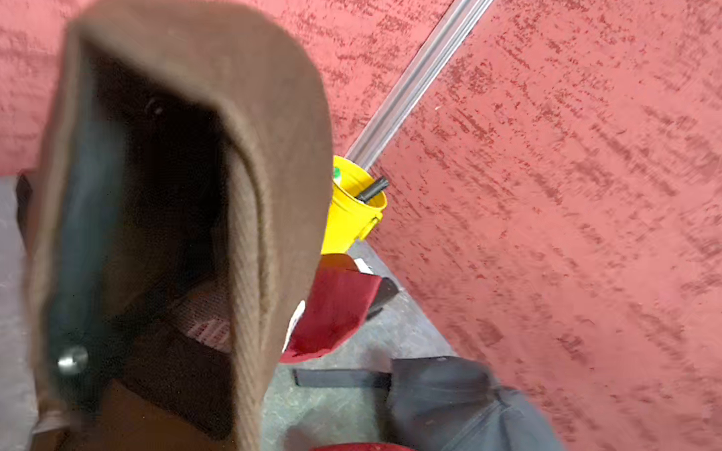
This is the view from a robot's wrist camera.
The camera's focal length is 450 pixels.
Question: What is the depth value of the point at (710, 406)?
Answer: about 24.0 inches

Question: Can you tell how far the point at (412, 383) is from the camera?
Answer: about 19.5 inches

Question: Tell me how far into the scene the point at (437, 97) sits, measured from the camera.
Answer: about 30.5 inches

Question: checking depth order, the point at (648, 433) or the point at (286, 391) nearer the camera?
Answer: the point at (286, 391)

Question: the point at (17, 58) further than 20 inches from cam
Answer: nope

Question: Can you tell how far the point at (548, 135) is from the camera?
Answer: about 27.3 inches

